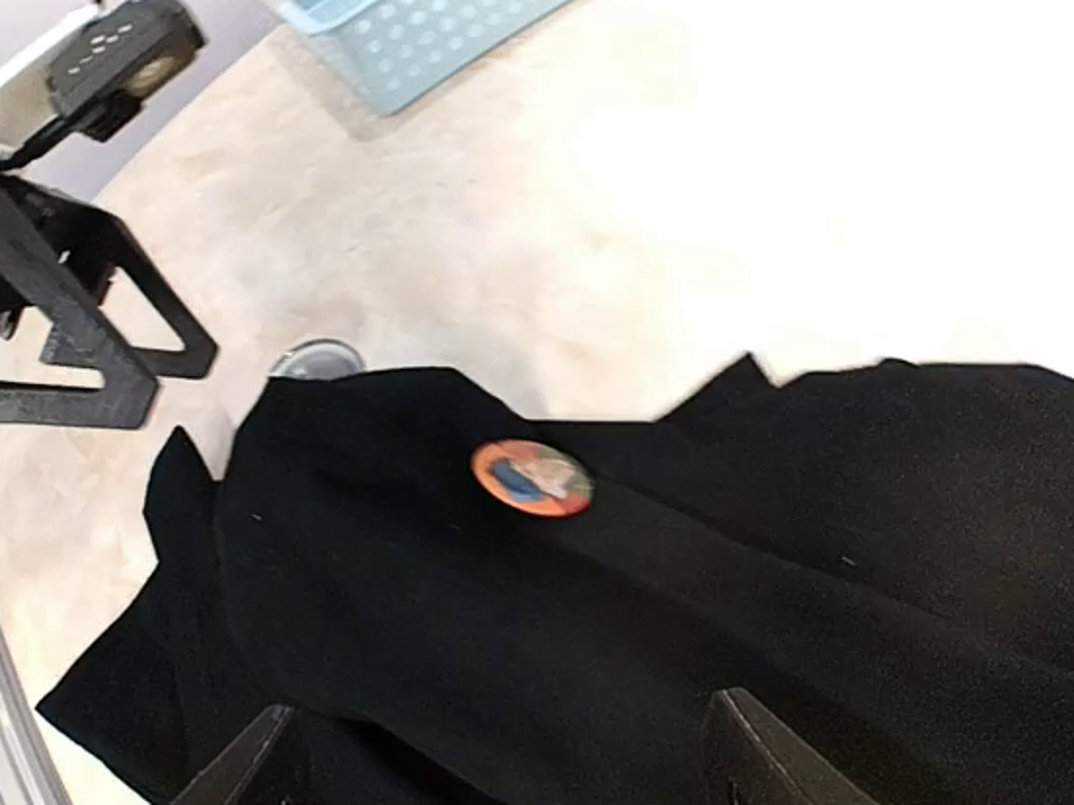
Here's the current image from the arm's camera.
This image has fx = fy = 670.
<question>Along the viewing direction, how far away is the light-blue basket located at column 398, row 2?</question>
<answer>0.316 m</answer>
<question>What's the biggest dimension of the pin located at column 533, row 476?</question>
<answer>0.046 m</answer>
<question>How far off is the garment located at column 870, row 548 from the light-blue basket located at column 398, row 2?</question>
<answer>0.343 m</answer>
